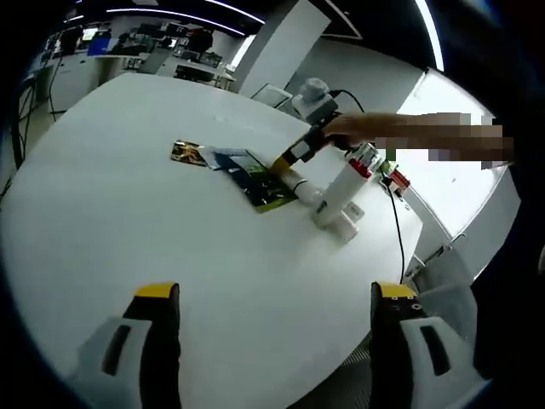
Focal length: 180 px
* **the sachets @ (255,177) distance from lens:** 0.319 meters
* **the spot at (291,66) distance from lens:** 2.336 meters
* **the spot at (362,250) distance from lens:** 0.336 meters
* **the spot at (286,354) distance from lens:** 0.128 meters
